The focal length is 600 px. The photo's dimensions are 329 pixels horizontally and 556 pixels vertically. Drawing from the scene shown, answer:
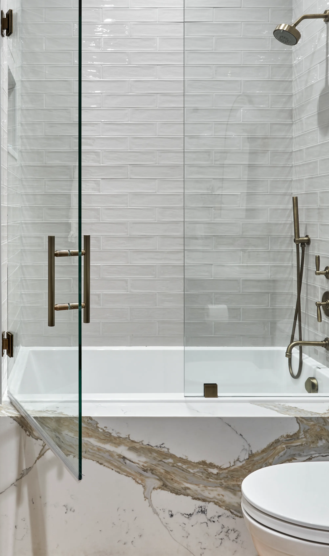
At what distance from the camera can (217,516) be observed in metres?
2.03

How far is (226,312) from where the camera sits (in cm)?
225

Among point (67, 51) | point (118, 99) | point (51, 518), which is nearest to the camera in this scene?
point (67, 51)

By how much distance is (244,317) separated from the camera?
2262mm

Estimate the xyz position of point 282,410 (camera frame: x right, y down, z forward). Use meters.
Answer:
(0.40, 0.45, 2.12)

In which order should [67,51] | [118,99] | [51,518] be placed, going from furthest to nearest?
[118,99]
[51,518]
[67,51]

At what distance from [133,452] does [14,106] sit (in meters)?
1.26

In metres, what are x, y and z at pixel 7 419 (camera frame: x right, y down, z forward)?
(-0.51, 0.46, 1.94)

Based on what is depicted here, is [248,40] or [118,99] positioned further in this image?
[118,99]

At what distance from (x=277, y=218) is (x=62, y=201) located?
91 cm

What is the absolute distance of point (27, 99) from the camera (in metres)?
1.92

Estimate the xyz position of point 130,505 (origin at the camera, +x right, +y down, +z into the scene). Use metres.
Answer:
(-0.11, 0.74, 1.99)

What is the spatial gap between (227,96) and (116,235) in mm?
1026

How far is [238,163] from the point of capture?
2.20 meters

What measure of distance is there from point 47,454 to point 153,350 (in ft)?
3.51

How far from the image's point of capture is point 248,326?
227cm

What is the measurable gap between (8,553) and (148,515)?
1.55 ft

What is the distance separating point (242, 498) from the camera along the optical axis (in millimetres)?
1732

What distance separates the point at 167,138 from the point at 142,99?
0.23m

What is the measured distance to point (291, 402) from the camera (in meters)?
2.22

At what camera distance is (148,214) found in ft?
9.76

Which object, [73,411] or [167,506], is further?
[167,506]
